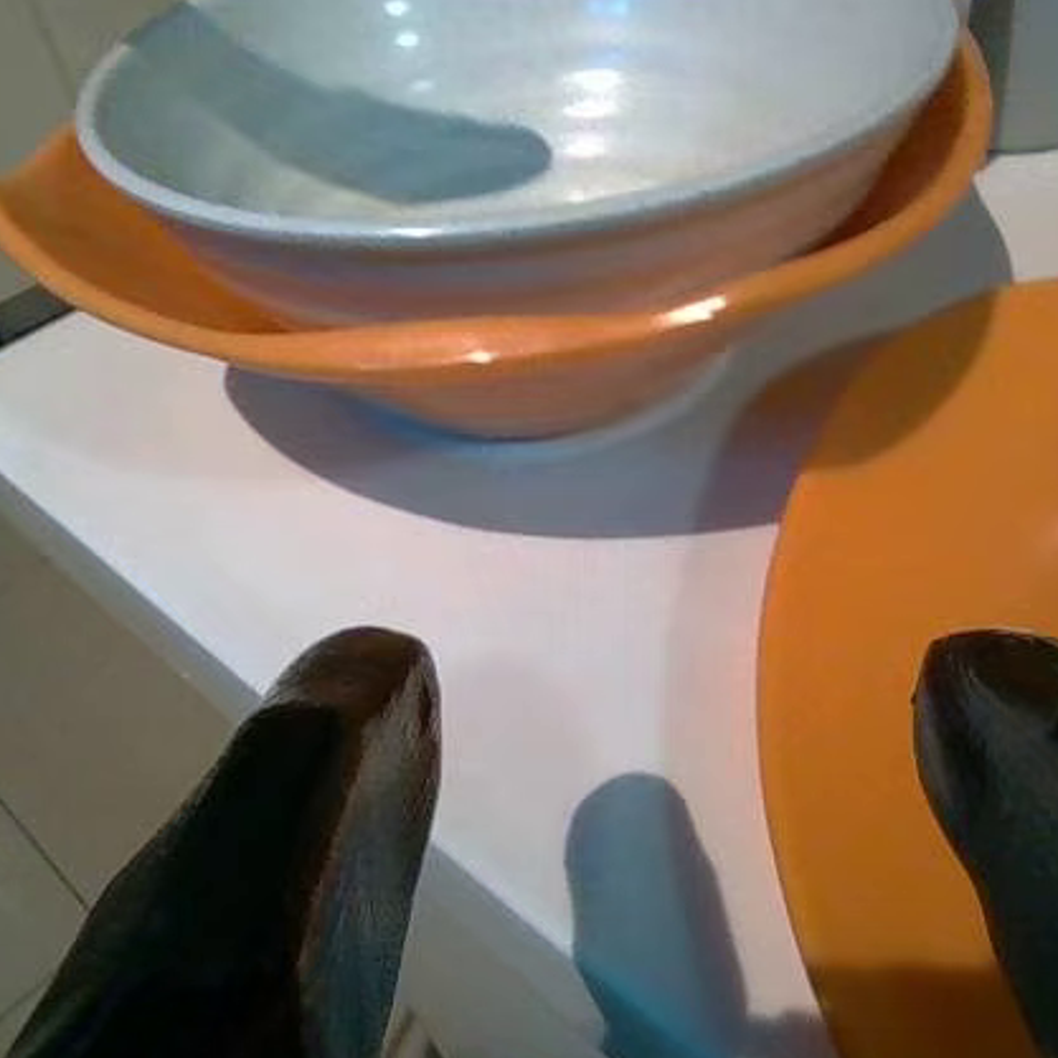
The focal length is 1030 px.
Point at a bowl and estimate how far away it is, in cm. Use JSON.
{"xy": [404, 153], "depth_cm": 24.9}
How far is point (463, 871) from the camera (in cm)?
15.4
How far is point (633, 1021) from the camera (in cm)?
13.8
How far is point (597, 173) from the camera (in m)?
0.252
